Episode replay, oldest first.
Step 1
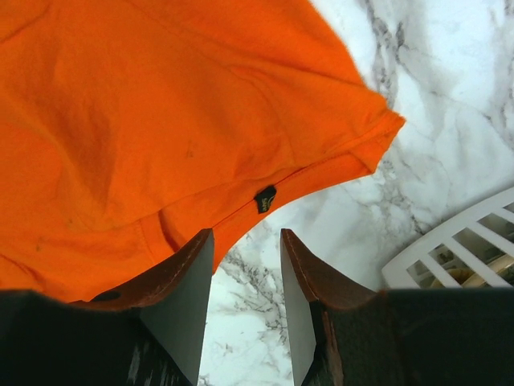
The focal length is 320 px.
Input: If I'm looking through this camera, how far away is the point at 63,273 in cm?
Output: 23.3
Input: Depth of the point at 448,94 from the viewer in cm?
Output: 22.2
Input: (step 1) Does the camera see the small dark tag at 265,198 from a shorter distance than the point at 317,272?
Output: nope
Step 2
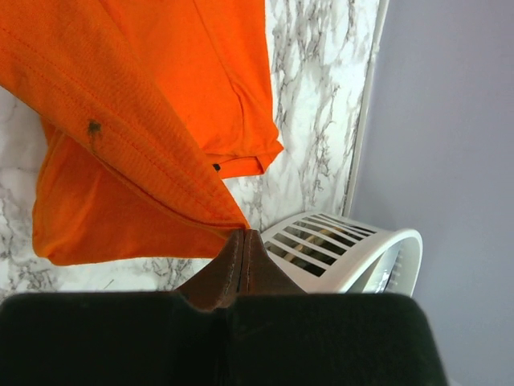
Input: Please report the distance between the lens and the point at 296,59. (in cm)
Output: 39.0
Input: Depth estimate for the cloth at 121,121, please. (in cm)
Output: 17.3
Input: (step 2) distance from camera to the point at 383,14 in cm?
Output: 49.7
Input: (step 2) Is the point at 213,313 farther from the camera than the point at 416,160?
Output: nope
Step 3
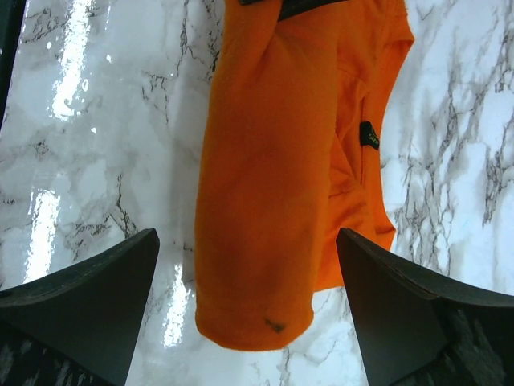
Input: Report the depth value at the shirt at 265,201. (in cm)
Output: 14.9
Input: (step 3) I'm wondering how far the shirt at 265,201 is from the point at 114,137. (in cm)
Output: 9.8
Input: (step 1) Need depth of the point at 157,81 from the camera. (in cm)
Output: 18.6
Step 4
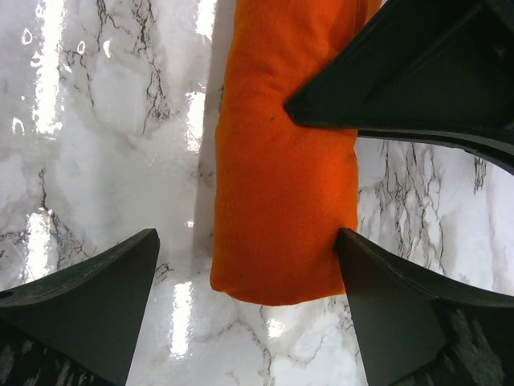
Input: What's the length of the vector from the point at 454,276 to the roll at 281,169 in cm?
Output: 21.6
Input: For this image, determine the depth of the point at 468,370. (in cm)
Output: 6.1
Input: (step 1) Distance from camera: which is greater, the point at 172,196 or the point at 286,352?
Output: point at 286,352
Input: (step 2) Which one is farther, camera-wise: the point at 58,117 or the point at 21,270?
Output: point at 21,270
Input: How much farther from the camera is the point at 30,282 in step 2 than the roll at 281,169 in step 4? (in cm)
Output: 11.7
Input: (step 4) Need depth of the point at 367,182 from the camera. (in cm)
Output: 22.7
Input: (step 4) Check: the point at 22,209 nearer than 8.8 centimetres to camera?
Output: nope
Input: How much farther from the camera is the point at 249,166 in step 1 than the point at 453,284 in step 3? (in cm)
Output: 13.2
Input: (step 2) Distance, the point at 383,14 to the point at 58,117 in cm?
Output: 51.0
